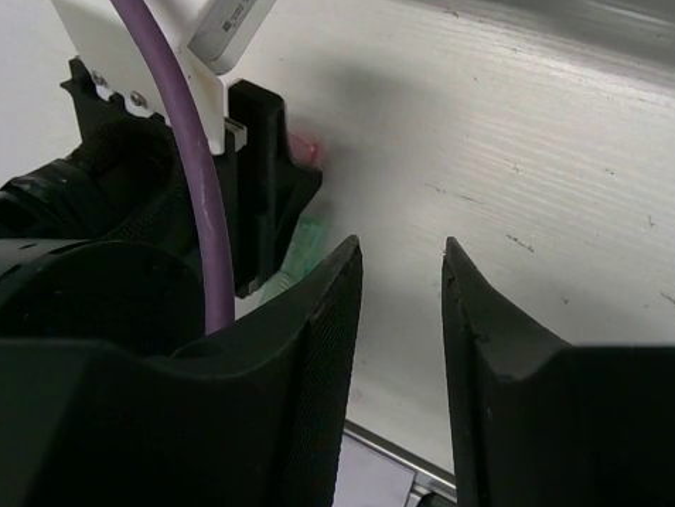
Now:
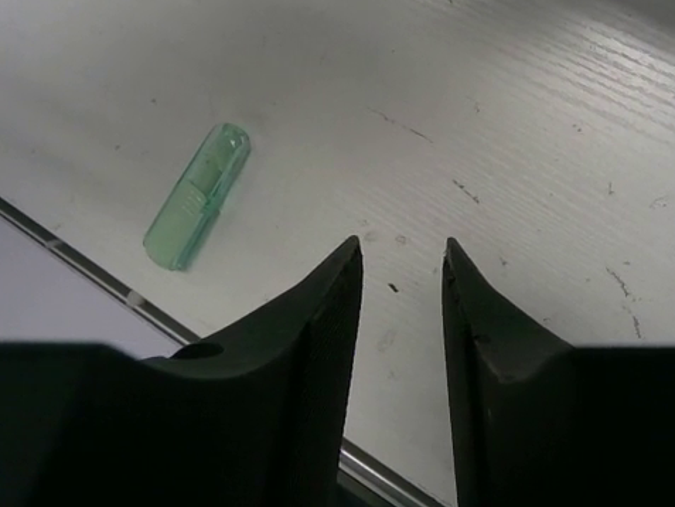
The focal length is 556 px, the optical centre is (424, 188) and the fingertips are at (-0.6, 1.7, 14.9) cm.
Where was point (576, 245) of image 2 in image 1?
[629, 276]
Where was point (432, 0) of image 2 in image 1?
[459, 80]
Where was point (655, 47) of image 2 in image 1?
[668, 87]
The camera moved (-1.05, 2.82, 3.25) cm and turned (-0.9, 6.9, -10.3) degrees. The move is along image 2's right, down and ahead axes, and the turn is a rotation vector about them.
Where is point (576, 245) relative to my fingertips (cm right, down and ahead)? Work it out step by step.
Same point in image 1: (629, 276)
Lens distortion: small
Corrected for the turn = (629, 276) rotated by (0.9, -6.9, 10.3) degrees = (538, 292)
Disparity in y = 292 - 245 = 47 px
Pixels from centre = 292 - 188 = 104 px
Depth = (focal length × move down - pixels from centre × move ahead) / disparity = (556 × 2.82 - 104 × 3.25) / 47 = (1567.92 - 338) / 47 = 1229.92 / 47 = 26.2 cm
Right of the camera = (x - centre x) × depth / focal length = (576 - 424) × 26.2 / 556 = 7.2 cm
Down from the camera = (y - centre y) × depth / focal length = (245 - 188) × 26.2 / 556 = 2.7 cm
Offset = (right, down, depth) - fingertips = (7.2, 2.7, 26.2) - (-0.6, 1.7, 14.9) = (7.8, 1.0, 11.3) cm
Would the fingertips close on that exact spot? no
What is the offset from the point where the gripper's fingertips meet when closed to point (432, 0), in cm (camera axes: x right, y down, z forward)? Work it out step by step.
Same point in image 1: (459, 80)
Lens distortion: small
Corrected for the turn = (459, 80) rotated by (0.9, -6.9, 10.3) degrees = (412, 73)
Disparity in y = 73 - 0 = 73 px
Pixels from centre = 73 - 188 = -115 px
Depth = (focal length × move down - pixels from centre × move ahead) / disparity = (556 × 2.82 - (-115) × 3.25) / 73 = (1567.92 - (-373.75)) / 73 = 1941.67 / 73 = 26.6 cm
Right of the camera = (x - centre x) × depth / focal length = (432 - 424) × 26.6 / 556 = 0.4 cm
Down from the camera = (y - centre y) × depth / focal length = (0 - 188) × 26.6 / 556 = -9.0 cm
Offset = (right, down, depth) - fingertips = (0.4, -9.0, 26.6) - (-0.6, 1.7, 14.9) = (1.0, -10.7, 11.7) cm
Would the fingertips close on that exact spot? no
